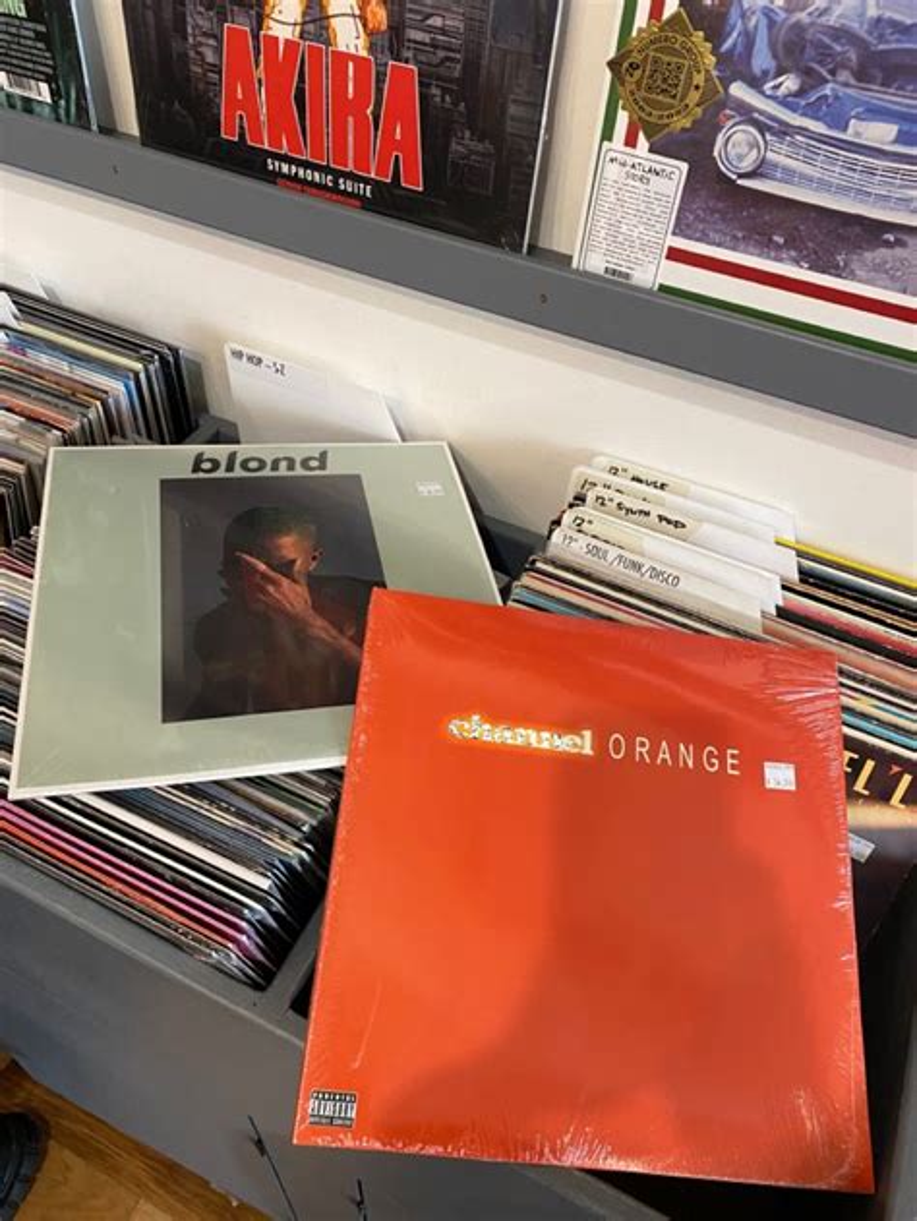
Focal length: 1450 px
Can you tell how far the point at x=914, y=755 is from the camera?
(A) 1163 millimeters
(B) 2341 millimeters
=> (A)
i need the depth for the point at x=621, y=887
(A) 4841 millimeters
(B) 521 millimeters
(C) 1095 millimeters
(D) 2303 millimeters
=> (C)
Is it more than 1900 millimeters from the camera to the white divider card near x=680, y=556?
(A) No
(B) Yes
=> (A)
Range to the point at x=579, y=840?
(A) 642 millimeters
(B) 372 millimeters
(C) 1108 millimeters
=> (C)
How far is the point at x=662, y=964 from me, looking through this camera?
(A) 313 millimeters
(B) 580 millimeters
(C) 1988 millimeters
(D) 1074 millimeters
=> (D)
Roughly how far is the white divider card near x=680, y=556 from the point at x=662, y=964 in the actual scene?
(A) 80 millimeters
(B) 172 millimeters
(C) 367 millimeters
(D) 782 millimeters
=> (C)
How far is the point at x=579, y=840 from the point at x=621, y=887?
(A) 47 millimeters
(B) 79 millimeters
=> (A)
